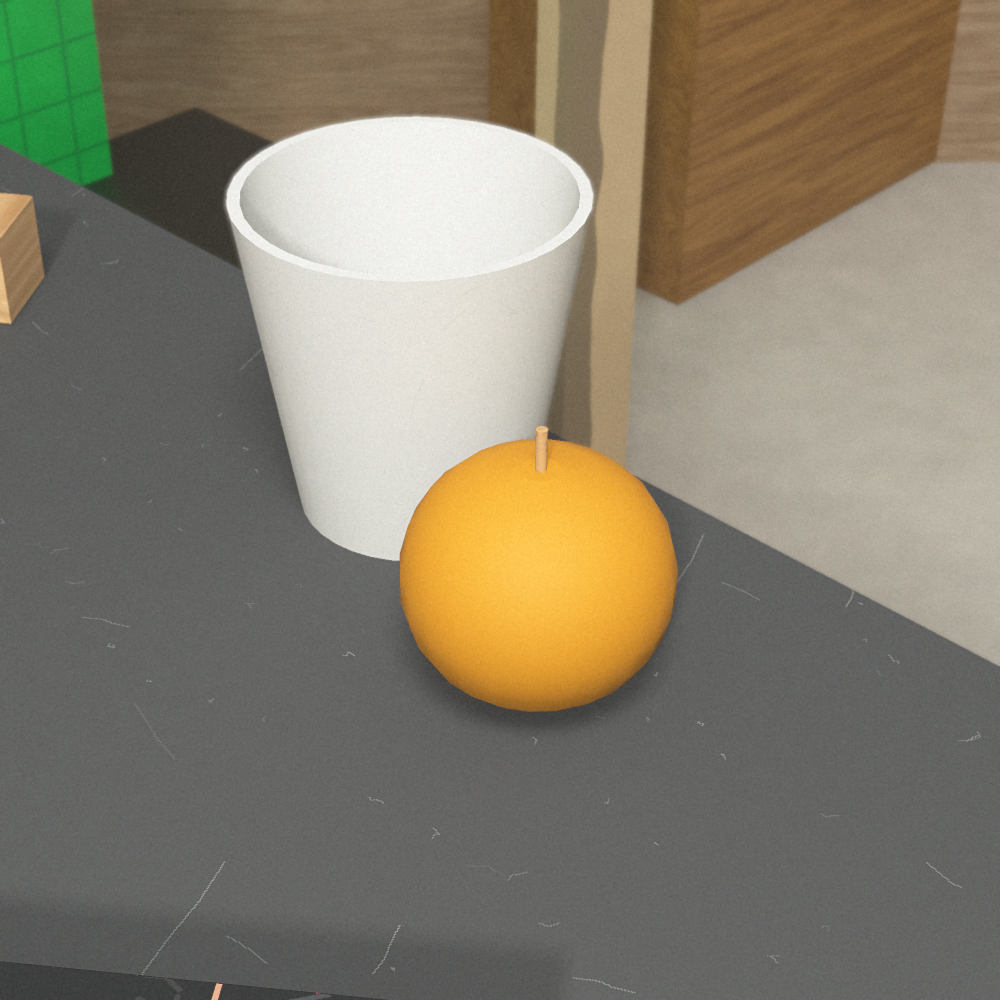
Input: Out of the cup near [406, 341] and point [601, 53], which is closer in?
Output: cup near [406, 341]
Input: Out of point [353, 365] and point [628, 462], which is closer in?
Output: point [353, 365]
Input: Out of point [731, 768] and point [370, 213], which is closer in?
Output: point [731, 768]
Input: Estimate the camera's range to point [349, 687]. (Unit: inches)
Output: 16.7
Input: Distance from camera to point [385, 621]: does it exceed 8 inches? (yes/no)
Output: yes
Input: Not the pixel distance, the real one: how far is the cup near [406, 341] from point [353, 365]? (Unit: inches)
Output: 0.6
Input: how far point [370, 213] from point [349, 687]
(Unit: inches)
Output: 5.0
